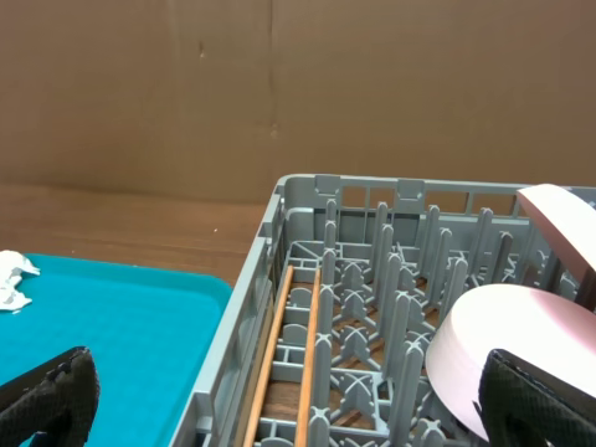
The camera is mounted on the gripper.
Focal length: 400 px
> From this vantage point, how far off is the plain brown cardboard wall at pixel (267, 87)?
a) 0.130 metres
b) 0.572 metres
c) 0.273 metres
b)
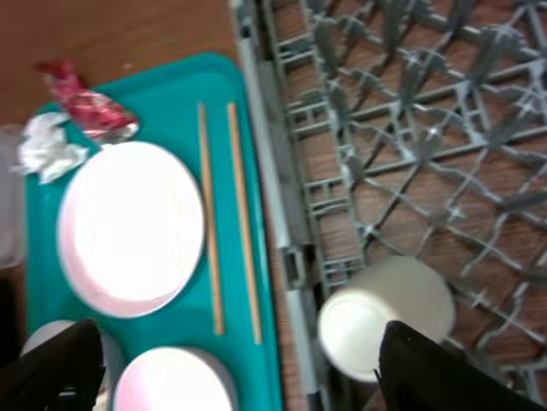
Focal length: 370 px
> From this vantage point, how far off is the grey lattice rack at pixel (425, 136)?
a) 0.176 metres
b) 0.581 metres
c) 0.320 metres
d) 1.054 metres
c)
